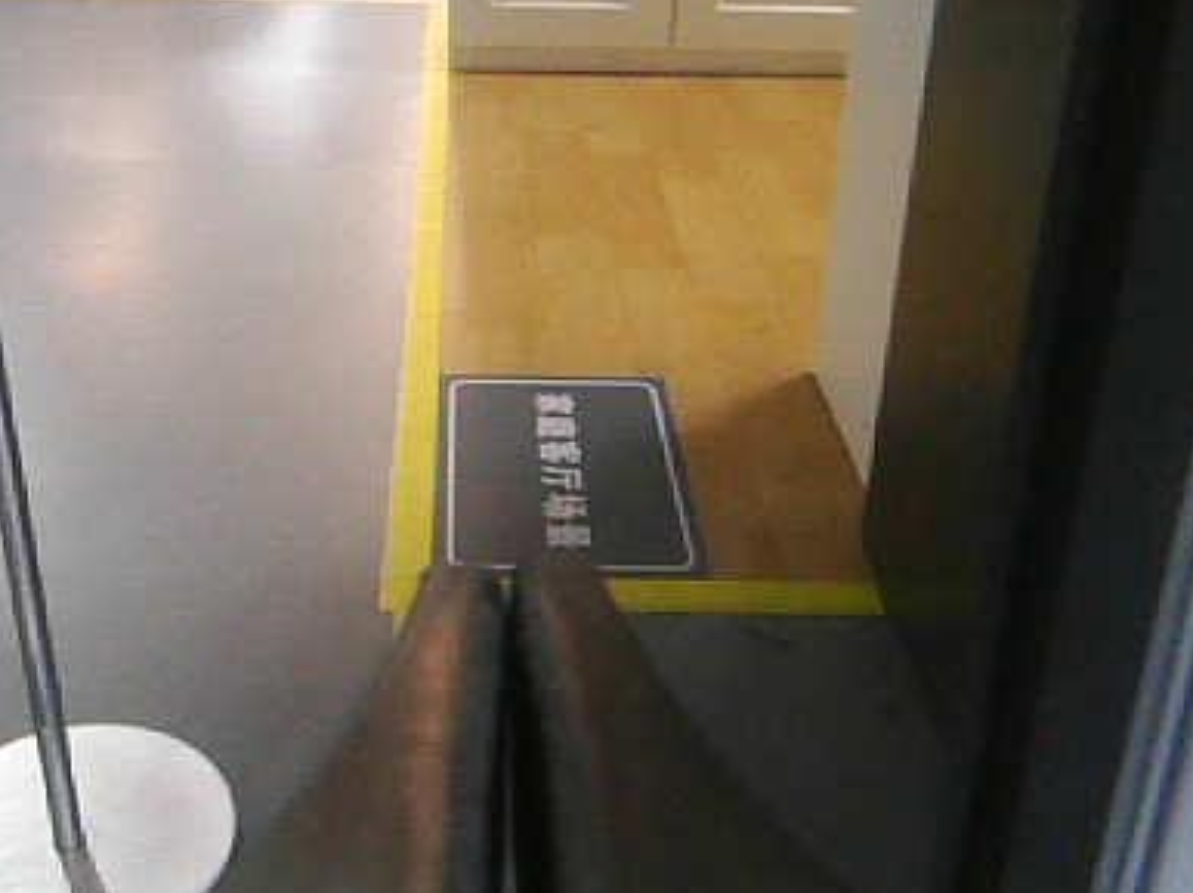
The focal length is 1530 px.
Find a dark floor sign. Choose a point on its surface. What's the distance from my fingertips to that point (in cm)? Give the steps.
Where the fingertips would meet: pixel (508, 631), depth ≈ 12.0 cm
Dark floor sign: pixel (570, 474), depth ≈ 184.7 cm
Ahead = object depth − fingertip depth = 184.7 − 12.0 = 172.7 cm
Right of the fingertips ≈ 7.8 cm
Down from the fingertips ≈ 24.2 cm
Distance = √(ahead² + right² + down²) = √(172.7² + 7.8² + 24.2²) = 174.6 cm
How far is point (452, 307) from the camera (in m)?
2.256
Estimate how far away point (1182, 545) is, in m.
0.529
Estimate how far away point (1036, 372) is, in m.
0.562
